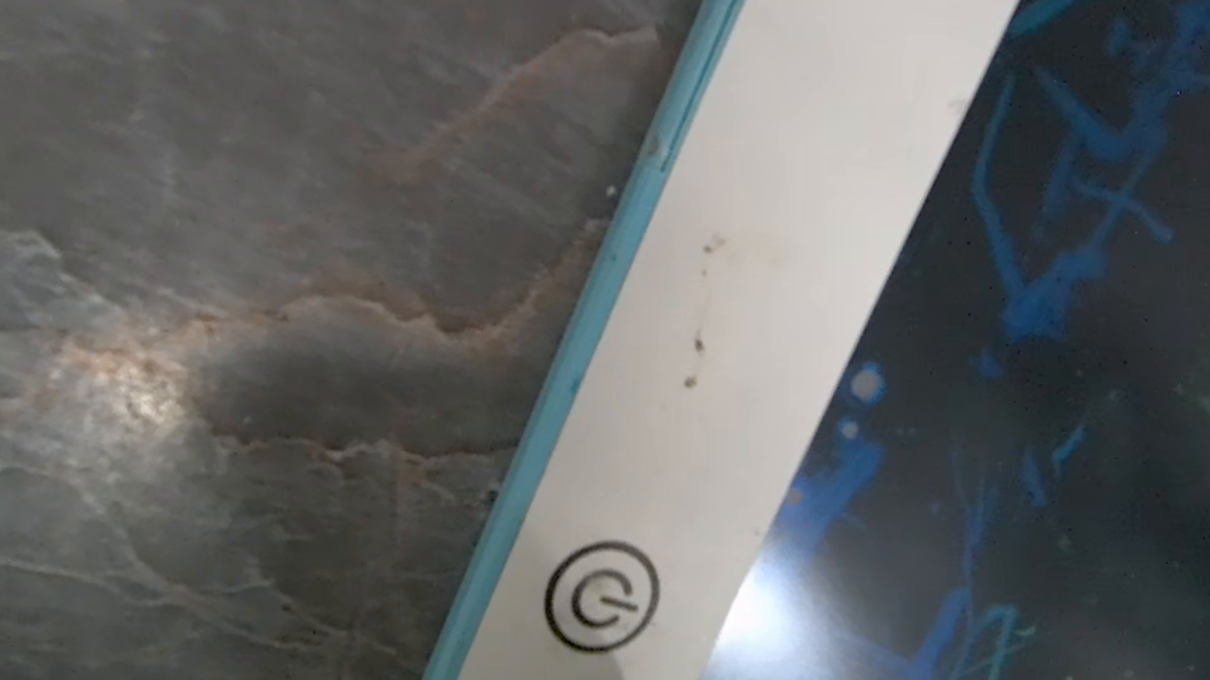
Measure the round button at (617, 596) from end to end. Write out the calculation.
Actual size ≈ 1.3 cm
Opposite edges: (546, 596), (658, 596)
Size in the image = 658 − 546 = 112 px
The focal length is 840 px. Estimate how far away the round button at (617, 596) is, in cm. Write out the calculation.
Distance from the camera = focal length × actual size ÷ size in the image = 840 × 1.3 ÷ 112 = 9.8 cm
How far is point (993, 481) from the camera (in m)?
0.099
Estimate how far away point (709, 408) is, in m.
0.091
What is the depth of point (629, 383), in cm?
8.8
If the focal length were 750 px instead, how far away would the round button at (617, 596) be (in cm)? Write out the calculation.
Distance from the camera = focal length × actual size ÷ size in the image = 750 × 1.3 ÷ 112 = 8.7 cm
